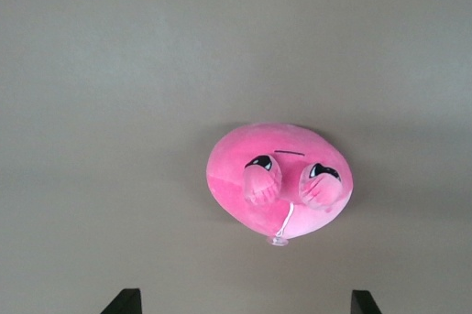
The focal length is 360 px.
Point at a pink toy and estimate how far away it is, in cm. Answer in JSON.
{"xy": [277, 177], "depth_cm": 37.0}
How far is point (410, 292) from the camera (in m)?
0.59
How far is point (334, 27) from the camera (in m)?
0.49
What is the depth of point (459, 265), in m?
0.58
